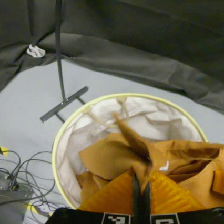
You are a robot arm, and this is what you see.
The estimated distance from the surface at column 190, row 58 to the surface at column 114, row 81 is 467 mm.
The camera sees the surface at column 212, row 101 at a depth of 921 mm.
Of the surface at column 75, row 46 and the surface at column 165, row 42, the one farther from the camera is the surface at column 75, row 46.
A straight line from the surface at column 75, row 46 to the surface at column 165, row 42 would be 528 mm long.
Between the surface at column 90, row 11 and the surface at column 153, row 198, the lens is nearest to the surface at column 153, row 198.
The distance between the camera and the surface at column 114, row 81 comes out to 1005 mm.
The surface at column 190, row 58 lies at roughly 740 mm from the camera.
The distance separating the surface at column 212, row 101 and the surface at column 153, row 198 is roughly 1022 mm.
